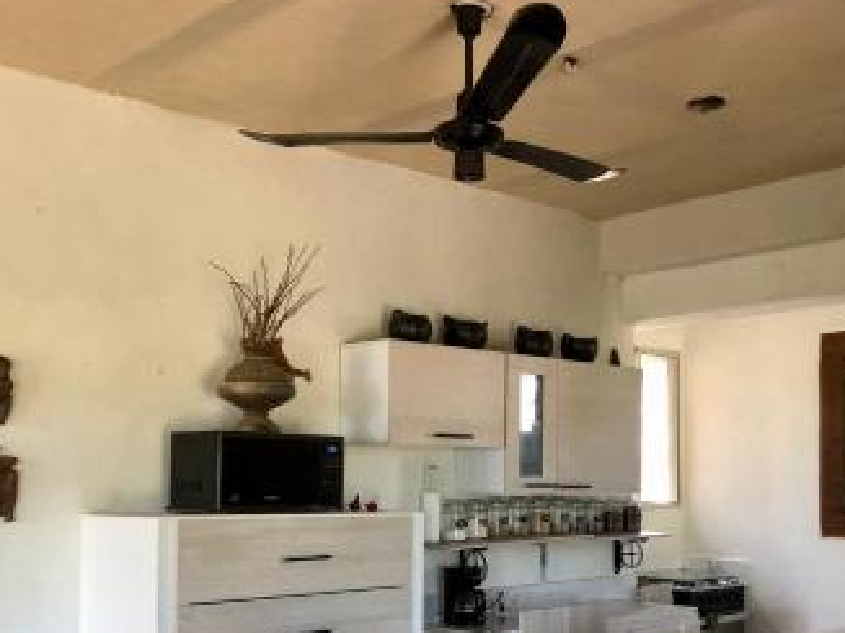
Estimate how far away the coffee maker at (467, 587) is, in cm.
455.1
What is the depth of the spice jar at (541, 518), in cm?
487.1
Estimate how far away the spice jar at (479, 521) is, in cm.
458.2
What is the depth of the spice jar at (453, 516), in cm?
452.3
